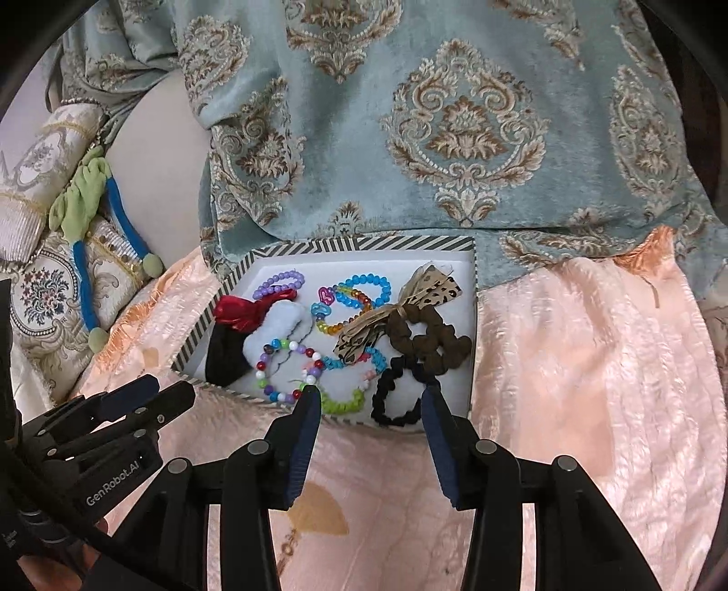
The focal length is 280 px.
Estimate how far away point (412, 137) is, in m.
0.298
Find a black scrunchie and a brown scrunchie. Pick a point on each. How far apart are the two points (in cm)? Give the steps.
Black scrunchie: at (226, 364), depth ≈ 26.9 cm
Brown scrunchie: at (421, 348), depth ≈ 24.0 cm
Gap in the image plane ≈ 19.7 cm
Depth gap = 26.9 - 24.0 = 2.9 cm
Distance = √(gap in the image plane² + depth gap²) = √(19.7² + 2.9²) = 19.9 cm
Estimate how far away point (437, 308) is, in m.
0.285
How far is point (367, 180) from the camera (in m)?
0.347
